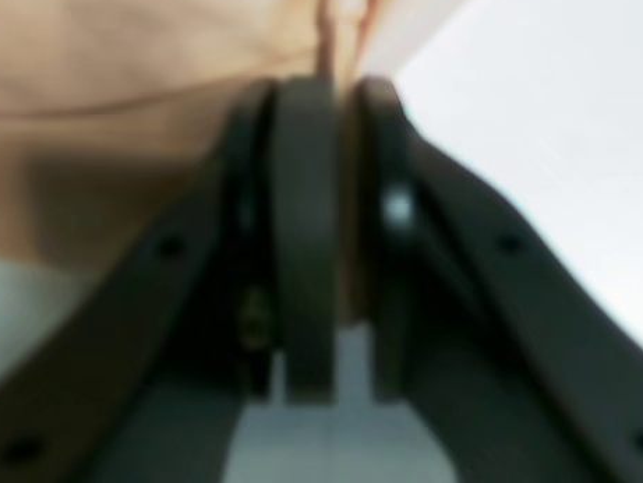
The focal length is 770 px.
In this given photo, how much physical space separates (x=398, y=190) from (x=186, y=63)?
4.7 centimetres

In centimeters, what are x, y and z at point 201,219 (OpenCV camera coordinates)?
(-1.4, -0.3, 8.8)

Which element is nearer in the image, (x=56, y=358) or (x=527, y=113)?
(x=56, y=358)

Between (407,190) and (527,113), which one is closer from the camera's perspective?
(407,190)

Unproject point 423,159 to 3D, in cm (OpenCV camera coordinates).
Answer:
(1.3, -1.0, 9.6)

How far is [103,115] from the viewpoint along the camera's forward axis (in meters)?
0.122

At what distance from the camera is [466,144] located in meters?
0.119

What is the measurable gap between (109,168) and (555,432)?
8.4 cm

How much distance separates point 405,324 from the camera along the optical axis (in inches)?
3.77

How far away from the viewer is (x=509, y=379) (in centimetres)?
7.1

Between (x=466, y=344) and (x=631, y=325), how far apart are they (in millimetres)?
48

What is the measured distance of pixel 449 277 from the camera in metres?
0.082

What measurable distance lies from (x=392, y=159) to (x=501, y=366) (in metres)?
0.030

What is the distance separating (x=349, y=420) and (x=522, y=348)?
0.057m

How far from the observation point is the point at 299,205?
0.090 m

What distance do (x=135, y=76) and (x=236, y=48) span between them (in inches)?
0.67

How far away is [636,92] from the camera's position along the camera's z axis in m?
0.117

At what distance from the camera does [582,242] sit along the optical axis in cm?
11.7

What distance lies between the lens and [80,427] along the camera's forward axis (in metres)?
0.063

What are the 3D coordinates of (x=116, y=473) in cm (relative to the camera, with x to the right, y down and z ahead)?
(-1.6, 1.8, 6.3)
